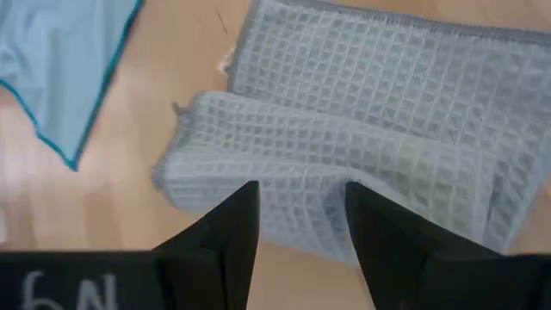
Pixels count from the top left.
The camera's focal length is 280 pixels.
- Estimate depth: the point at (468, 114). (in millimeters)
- ~134 millimeters
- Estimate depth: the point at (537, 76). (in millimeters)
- ~125 millimeters
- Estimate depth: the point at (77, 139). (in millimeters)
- ~280 millimeters
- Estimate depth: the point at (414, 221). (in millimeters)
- ~72 millimeters
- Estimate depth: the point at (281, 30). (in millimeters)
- ~181 millimeters
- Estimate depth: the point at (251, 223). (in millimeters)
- ~91 millimeters
